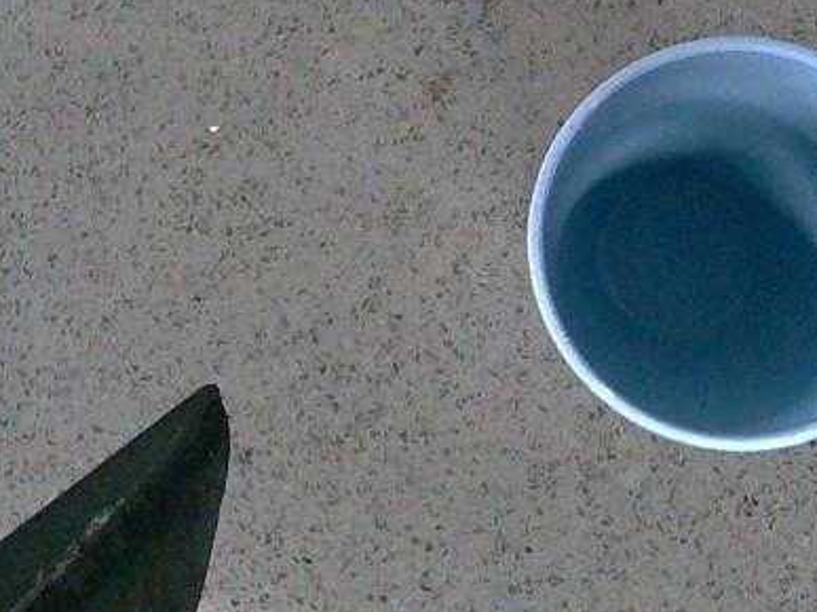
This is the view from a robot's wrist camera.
Prompt: How far ahead along the tool axis is the blue cup from the TCP, in centimetres? Roughly is fine. Leave out the unit.
Response: 14

Prompt: Give the horizontal offset in the image from the fingertips to the blue cup. Give it in centimetres. Roughly is fine.
Response: 7 right

